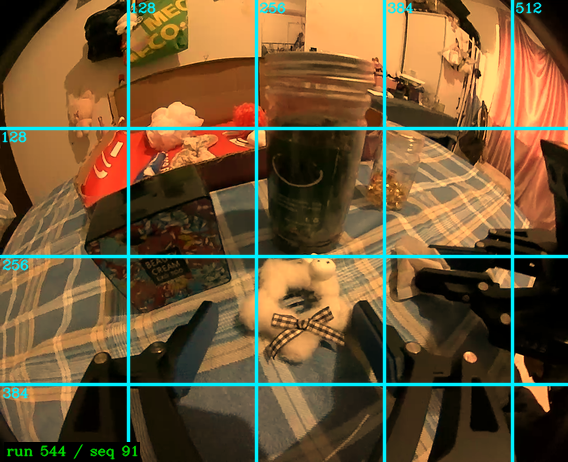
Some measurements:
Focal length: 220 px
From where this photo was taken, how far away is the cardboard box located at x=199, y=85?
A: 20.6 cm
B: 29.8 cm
B: 29.8 cm

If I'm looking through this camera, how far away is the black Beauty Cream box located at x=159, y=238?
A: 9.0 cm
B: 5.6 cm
A: 9.0 cm

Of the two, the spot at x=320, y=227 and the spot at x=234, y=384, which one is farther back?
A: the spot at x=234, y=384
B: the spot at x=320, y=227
B: the spot at x=320, y=227

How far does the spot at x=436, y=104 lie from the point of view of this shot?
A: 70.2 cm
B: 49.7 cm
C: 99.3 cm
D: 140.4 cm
C: 99.3 cm

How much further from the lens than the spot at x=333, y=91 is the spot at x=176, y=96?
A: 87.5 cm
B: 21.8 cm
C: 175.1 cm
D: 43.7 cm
B: 21.8 cm

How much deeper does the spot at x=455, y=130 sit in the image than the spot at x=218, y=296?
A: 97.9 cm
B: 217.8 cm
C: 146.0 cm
A: 97.9 cm

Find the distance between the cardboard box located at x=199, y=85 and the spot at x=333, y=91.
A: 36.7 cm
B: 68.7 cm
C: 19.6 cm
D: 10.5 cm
A: 36.7 cm

